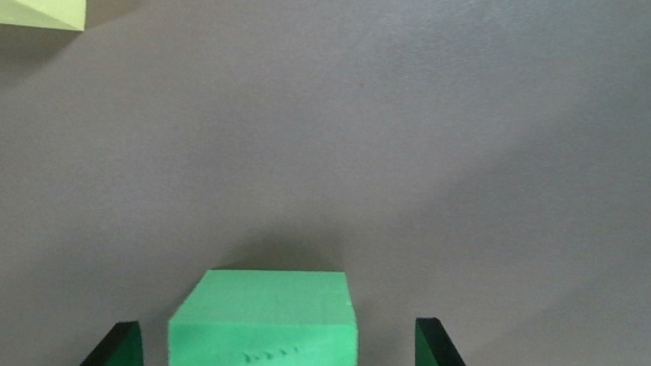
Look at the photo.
As far as I can tell, the green block seen at (263, 355) is 15.1 cm from the camera.
Measured left/right from the fingertips, the green block seen at (263, 355) sits 0.4 cm left.
